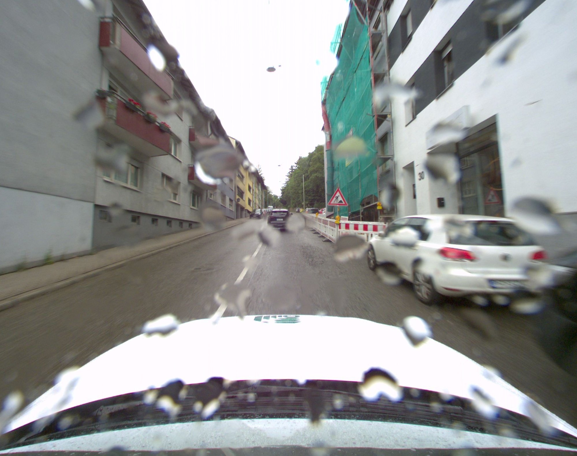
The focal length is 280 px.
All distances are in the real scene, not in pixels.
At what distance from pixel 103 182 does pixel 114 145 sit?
1.66 m

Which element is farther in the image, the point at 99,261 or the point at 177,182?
the point at 177,182

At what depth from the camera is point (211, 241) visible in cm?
1464

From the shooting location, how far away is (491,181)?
7.31 m

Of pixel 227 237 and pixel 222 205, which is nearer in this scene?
pixel 227 237

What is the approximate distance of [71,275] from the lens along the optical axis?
657cm

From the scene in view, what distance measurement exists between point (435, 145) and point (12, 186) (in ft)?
40.0

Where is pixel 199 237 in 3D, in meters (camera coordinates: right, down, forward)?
(-5.24, 0.55, 16.02)

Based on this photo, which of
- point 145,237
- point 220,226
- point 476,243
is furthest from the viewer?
point 220,226

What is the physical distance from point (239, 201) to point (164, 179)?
23.2m

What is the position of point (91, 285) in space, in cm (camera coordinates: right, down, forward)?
(-440, 125, 607)

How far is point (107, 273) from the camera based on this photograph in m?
7.25

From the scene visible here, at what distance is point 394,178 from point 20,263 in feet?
45.8

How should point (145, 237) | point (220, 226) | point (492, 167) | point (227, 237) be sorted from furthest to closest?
point (220, 226) → point (227, 237) → point (145, 237) → point (492, 167)

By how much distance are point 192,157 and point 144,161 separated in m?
7.99

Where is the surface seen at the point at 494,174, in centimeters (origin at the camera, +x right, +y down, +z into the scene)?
(544, -142, 771)

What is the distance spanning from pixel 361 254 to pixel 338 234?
595 centimetres

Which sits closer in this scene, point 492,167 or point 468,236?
point 468,236

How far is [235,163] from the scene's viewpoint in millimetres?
39368

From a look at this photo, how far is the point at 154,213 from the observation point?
1402 cm

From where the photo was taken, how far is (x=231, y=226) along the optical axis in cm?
2592

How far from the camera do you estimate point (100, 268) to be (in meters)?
7.37

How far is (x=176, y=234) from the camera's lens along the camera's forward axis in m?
17.0
